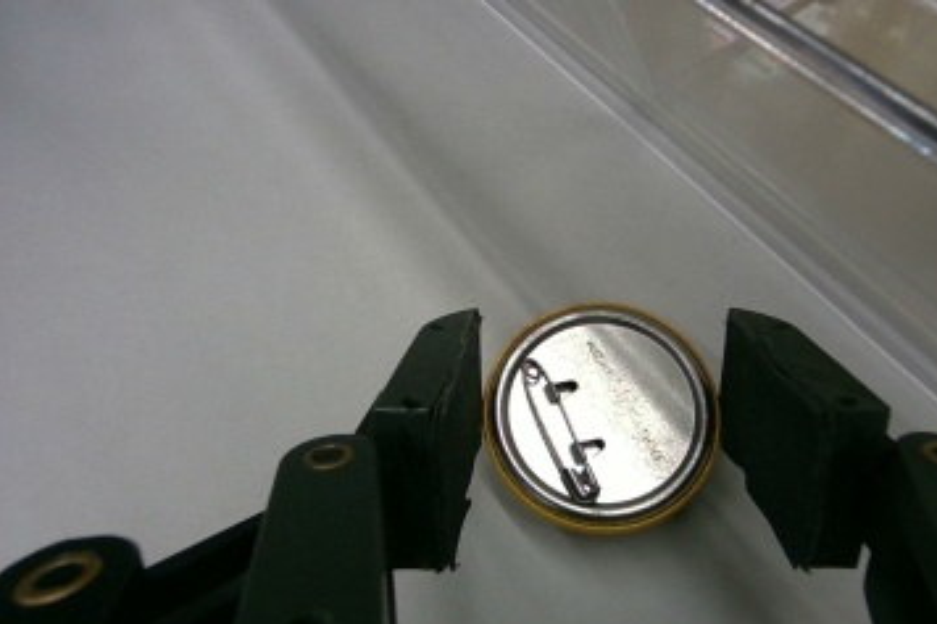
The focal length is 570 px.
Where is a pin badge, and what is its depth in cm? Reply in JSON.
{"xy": [604, 417], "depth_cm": 8.8}
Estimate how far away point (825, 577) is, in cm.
10.2
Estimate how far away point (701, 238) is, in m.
0.14
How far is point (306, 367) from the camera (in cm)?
12.3
